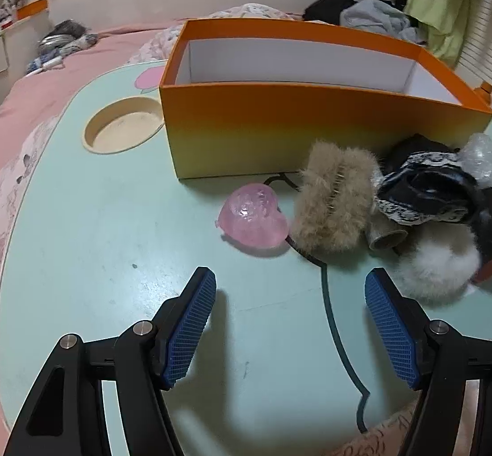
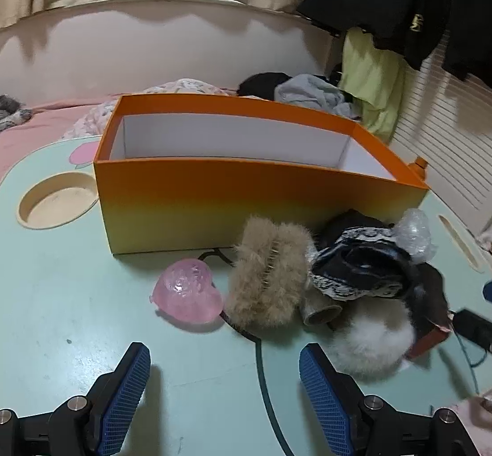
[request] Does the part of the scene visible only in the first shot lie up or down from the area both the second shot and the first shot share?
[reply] Down.
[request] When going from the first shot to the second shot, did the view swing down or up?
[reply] Up.
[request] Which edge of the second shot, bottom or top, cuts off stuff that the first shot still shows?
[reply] Bottom.
